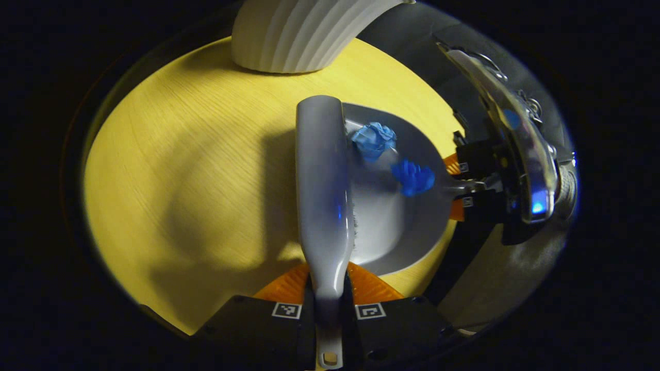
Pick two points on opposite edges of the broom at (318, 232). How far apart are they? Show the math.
Actual size ≈ 3.0 cm
Edges: (299, 233), (352, 231)
Size in pixels = sqrt((352 - 299)^2 + (233 - 231)^2) = 53 px
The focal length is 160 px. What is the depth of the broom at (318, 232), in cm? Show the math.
Depth = focal length * actual size / size in pixels = 160 * 3.0 / 53 = 9.1 cm
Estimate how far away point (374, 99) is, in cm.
24.1
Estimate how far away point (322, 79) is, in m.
0.209
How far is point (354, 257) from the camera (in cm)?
17.1
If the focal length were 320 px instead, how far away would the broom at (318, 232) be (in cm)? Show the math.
Depth = focal length * actual size / size in pixels = 320 * 3.0 / 53 = 18.1 cm
